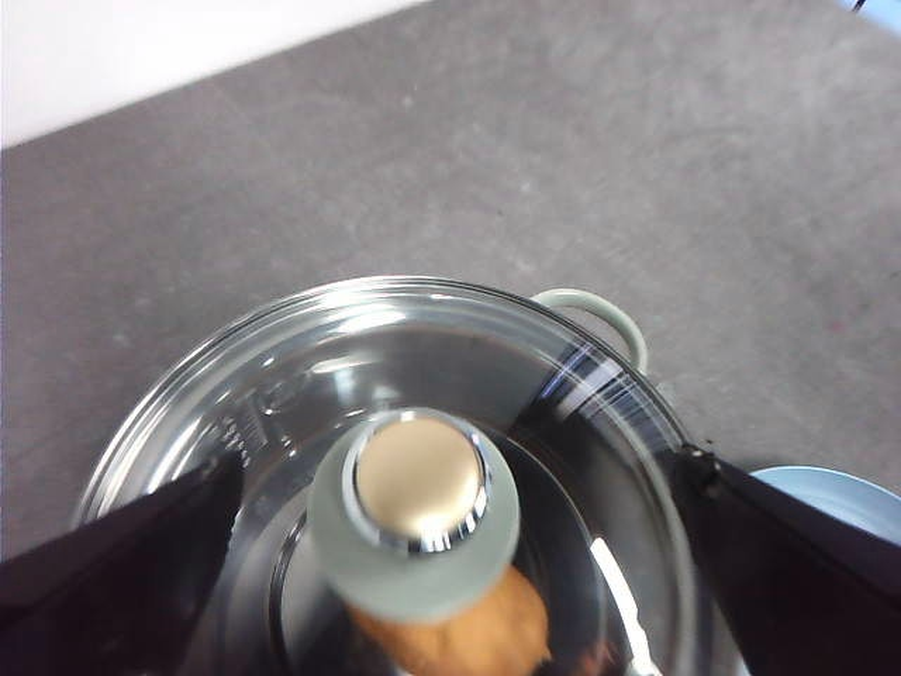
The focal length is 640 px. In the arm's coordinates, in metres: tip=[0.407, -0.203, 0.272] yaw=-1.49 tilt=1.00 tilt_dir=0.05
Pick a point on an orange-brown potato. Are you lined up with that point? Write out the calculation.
Orange-brown potato: at (499, 637)
Going straight down, the gripper lands at: (445, 593)
Offset right in the image: about 0.024 m
Offset up in the image: about 0.001 m
Image right, in the arm's axes = (cos(yaw), sin(yaw)) = (cos(-1.49), sin(-1.49)) = (0.081, -0.997)
Image up, in the arm's axes = (-sin(yaw), cos(yaw)) = (0.997, 0.081)
Move = offset right * image right + offset up * image up = 0.024 * (0.081, -0.997) + 0.001 * (0.997, 0.081) = (0.003, -0.024) m
Target = tip + move = (0.407, -0.203) + (0.003, -0.024) = (0.410, -0.227) m
Length of the move = sqrt(0.003^2 + (-0.024)^2) = 0.024 m
Lined up (within 0.02 m)? 0.024 >= 0.02, so no
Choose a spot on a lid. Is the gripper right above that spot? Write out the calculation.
Lid: at (314, 366)
Going straight down, the gripper lands at: (445, 593)
Offset right in the image: about -0.061 m
Offset up in the image: about 0.110 m
Image right, in the arm's axes = (cos(yaw), sin(yaw)) = (cos(-1.49), sin(-1.49)) = (0.081, -0.997)
Image up, in the arm's axes = (-sin(yaw), cos(yaw)) = (0.997, 0.081)
Move = offset right * image right + offset up * image up = -0.061 * (0.081, -0.997) + 0.110 * (0.997, 0.081) = (0.105, 0.070) m
Target = tip + move = (0.407, -0.203) + (0.105, 0.070) = (0.512, -0.133) m
Length of the move = sqrt(0.105^2 + 0.070^2) = 0.126 m
Lined up (within 0.02 m)? 0.126 >= 0.02, so no
